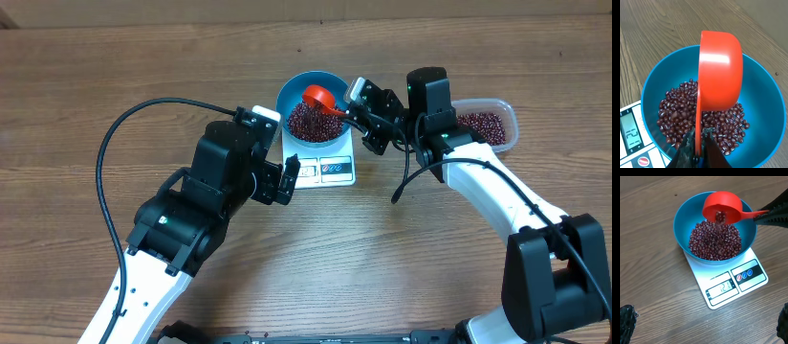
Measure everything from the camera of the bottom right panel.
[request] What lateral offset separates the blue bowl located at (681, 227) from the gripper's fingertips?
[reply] left: 60 mm
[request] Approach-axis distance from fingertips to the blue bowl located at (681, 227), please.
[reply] roughly 255 mm
